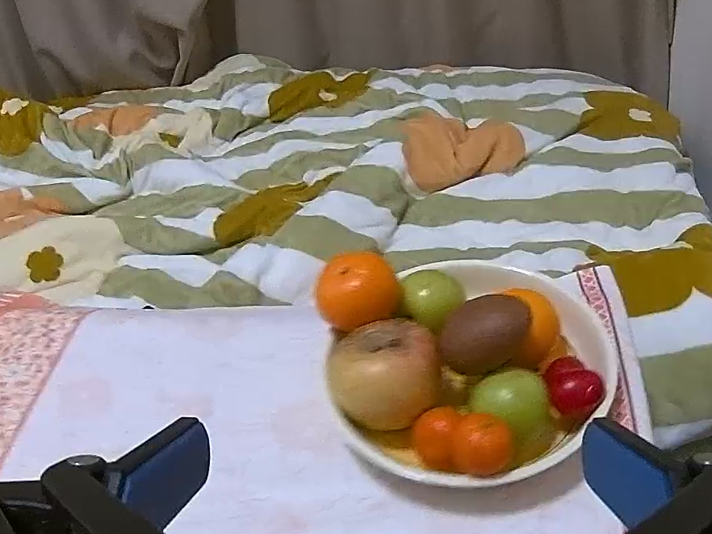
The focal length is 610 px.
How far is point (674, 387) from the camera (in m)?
0.545
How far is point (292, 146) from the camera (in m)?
1.071
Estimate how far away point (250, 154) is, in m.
1.097
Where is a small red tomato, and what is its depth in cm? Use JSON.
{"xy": [577, 391], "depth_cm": 35.3}
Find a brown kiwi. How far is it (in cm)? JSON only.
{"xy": [483, 333], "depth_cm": 35.8}
